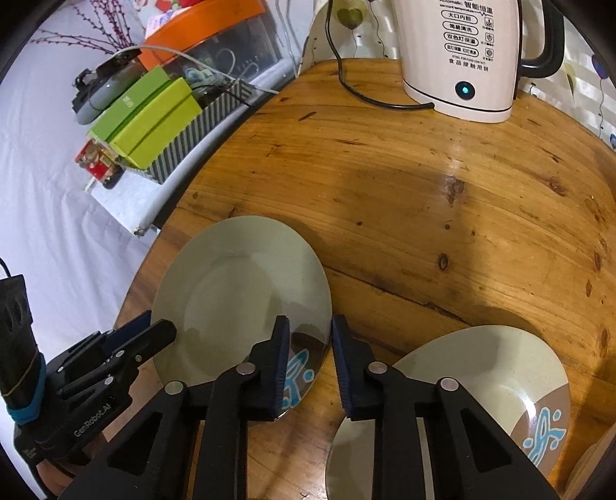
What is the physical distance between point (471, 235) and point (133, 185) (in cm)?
50.5

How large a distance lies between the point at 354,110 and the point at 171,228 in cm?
24.1

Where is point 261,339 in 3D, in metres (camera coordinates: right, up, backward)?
(-0.029, -0.049, -0.141)

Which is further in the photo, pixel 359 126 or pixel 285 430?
pixel 359 126

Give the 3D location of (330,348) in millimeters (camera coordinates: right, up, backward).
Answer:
(14, -51, -131)

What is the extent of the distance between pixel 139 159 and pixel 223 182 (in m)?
0.189

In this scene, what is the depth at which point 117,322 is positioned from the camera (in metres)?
0.206

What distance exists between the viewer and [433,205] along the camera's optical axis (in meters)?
0.148

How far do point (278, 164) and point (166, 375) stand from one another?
8.22 inches

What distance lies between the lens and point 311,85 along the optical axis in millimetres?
278

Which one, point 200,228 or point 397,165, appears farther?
point 200,228

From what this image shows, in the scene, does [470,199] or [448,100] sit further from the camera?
[448,100]

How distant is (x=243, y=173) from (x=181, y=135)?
16.0 cm

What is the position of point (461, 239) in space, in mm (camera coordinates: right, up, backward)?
(102, 15, -132)

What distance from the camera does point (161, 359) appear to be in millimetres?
146

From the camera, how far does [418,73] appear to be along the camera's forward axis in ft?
0.550

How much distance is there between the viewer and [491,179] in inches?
5.49

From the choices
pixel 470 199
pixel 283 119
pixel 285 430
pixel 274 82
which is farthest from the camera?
pixel 274 82

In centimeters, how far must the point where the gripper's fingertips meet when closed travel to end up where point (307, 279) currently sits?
2.7

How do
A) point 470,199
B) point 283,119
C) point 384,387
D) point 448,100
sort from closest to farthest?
point 384,387
point 470,199
point 448,100
point 283,119

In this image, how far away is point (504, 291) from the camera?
0.109 metres

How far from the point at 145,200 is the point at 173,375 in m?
0.275

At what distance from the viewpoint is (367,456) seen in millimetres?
88

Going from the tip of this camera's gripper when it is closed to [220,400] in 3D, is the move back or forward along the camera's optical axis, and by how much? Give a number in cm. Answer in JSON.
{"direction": "back", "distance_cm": 7.0}

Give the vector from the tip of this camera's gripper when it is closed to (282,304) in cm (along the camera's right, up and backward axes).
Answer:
(-1.6, 1.0, -1.3)

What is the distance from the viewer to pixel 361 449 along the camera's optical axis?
0.090 meters

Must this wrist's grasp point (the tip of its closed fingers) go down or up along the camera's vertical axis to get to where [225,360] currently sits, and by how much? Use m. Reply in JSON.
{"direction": "down", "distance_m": 0.030}
